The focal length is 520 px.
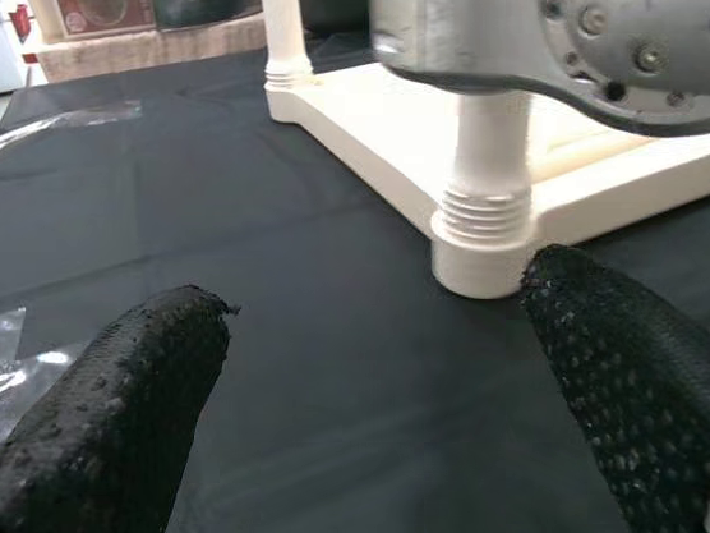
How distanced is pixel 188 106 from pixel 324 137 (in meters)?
0.221

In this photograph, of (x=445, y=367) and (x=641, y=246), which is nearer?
(x=445, y=367)

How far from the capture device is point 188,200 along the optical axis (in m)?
0.407

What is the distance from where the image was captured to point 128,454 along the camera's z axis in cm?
6.4

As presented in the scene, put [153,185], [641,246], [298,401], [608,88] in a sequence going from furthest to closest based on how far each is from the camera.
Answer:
[153,185], [641,246], [298,401], [608,88]

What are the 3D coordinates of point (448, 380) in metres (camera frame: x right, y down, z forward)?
(0.044, 0.053, 0.248)

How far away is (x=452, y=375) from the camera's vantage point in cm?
25.0

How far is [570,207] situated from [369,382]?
151mm

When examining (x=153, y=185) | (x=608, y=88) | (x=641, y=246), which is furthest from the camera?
(x=153, y=185)

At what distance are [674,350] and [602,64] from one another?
0.344 feet

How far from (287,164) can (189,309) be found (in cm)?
37.6

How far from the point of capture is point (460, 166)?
0.257 m

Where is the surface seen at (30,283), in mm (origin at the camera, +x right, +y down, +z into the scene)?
(-210, 11, 332)

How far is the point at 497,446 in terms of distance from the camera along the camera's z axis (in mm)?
218

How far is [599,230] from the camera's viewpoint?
319mm

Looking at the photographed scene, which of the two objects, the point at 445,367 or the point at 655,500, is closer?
the point at 655,500

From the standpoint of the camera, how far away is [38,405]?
0.062 m

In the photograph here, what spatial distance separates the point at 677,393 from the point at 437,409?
0.177 metres

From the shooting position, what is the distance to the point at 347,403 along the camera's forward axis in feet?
0.791

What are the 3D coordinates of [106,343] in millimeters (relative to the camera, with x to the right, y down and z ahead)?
(-34, 11, 72)

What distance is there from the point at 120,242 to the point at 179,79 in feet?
1.308

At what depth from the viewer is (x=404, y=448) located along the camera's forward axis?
0.220 meters

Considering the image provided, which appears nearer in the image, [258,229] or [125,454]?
[125,454]
